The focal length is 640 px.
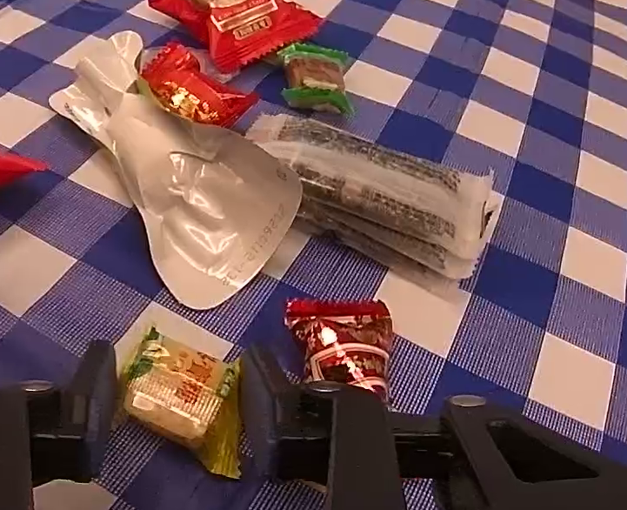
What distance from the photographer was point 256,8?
26.8 cm

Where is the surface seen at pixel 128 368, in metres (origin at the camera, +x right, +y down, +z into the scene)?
(-0.041, 0.026, 0.141)

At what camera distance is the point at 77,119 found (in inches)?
8.86

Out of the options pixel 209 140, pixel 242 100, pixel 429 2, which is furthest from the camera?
pixel 429 2

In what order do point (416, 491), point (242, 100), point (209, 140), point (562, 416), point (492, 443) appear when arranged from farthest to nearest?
point (242, 100) > point (209, 140) > point (562, 416) > point (416, 491) > point (492, 443)

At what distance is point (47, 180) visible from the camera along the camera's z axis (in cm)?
21.2

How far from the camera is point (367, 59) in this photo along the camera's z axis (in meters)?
0.294

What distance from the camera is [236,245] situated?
0.643 ft

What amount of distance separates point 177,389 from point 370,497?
77 millimetres

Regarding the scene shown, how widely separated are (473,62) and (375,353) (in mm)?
193

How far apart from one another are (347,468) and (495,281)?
14.8 centimetres

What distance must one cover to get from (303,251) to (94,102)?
9.7cm

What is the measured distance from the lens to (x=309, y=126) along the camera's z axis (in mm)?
223

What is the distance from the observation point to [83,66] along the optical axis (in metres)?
0.226

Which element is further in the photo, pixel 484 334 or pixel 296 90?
pixel 296 90

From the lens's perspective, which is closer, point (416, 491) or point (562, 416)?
point (416, 491)

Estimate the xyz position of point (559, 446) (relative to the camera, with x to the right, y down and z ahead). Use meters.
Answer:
(0.035, 0.026, 0.083)

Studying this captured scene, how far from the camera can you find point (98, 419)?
96 mm

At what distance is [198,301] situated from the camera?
188 mm

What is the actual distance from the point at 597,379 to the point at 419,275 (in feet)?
0.225

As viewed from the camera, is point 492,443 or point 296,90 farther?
point 296,90

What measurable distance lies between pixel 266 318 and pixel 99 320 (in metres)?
0.048

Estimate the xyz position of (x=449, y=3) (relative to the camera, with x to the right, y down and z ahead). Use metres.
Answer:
(0.081, -0.138, 0.345)
